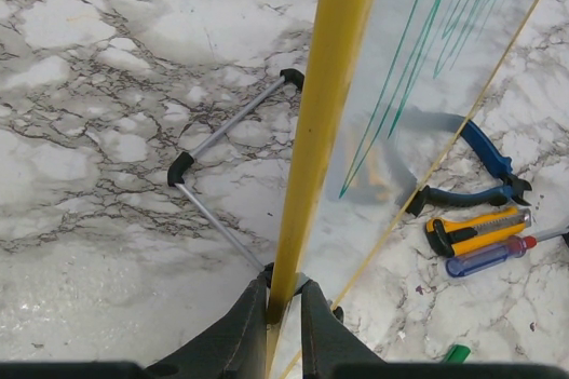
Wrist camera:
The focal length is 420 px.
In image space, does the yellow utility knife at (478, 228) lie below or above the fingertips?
Above.
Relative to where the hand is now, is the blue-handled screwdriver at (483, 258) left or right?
Right.
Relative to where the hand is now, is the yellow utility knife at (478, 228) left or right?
Right.
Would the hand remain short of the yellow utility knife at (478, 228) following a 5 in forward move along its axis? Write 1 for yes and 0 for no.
1
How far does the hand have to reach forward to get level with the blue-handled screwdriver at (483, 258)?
16.4 cm.
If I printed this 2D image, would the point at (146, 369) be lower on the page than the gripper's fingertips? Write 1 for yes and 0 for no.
1.
